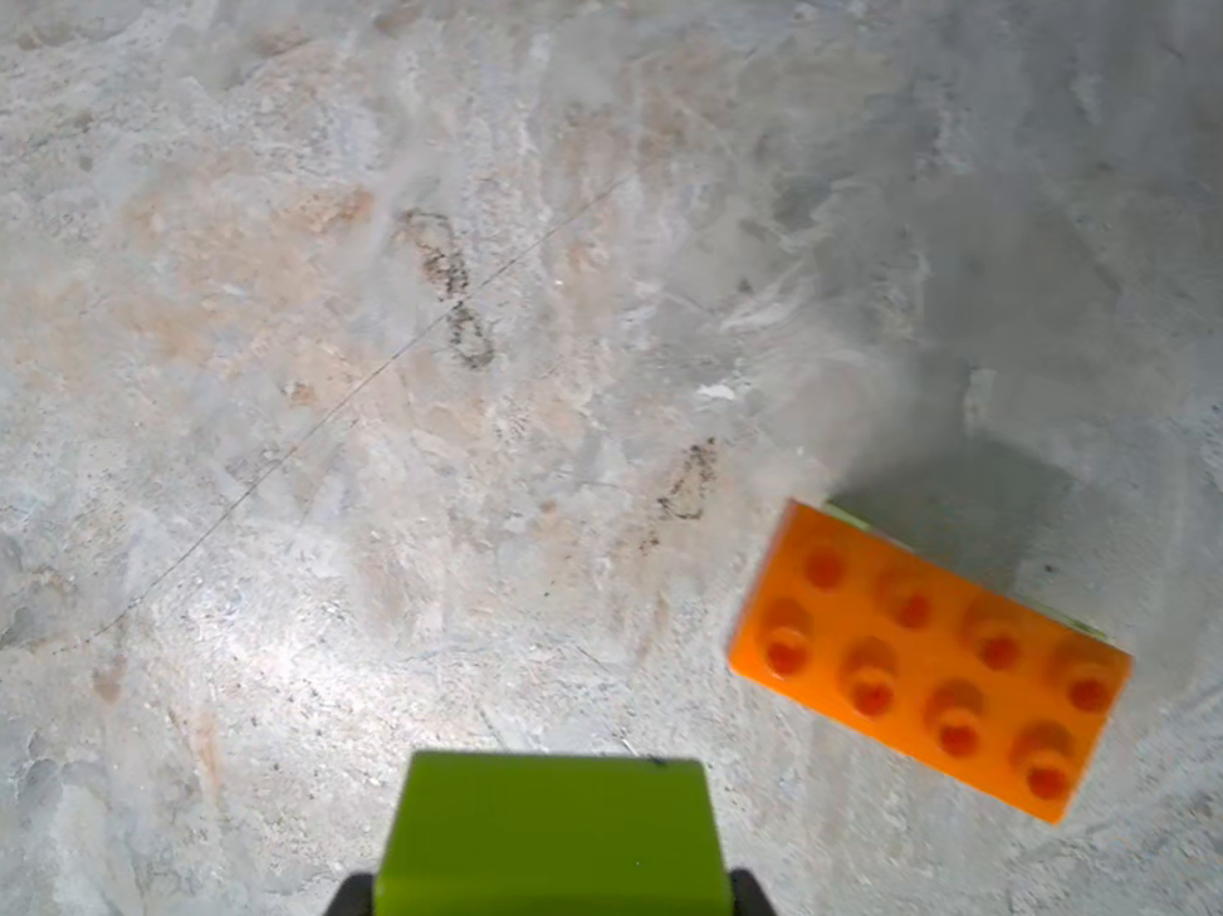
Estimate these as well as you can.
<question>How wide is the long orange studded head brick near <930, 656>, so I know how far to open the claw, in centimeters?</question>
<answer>3.1 cm</answer>
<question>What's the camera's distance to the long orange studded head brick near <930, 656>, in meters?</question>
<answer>0.151 m</answer>
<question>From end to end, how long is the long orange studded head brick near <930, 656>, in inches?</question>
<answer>2.5 in</answer>
